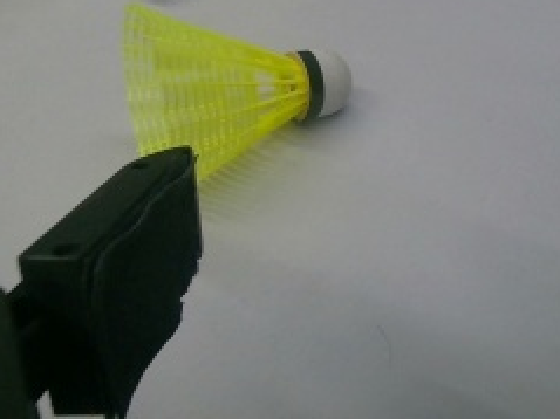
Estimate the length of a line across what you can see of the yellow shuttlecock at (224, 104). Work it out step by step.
Actual size: about 4.6 cm
Endpoints: (207, 176), (240, 42)
Size in the image = sqrt((240 - 207)^2 + (176 - 42)^2) = 138 px
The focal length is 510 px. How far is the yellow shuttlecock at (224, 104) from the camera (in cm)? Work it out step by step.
Depth = focal length * actual size / size in the image = 510 * 4.6 / 138 = 17.0 cm
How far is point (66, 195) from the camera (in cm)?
17.9
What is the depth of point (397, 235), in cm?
15.9
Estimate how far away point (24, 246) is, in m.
0.162
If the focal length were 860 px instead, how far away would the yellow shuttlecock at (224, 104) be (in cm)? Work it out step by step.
Depth = focal length * actual size / size in the image = 860 * 4.6 / 138 = 28.7 cm
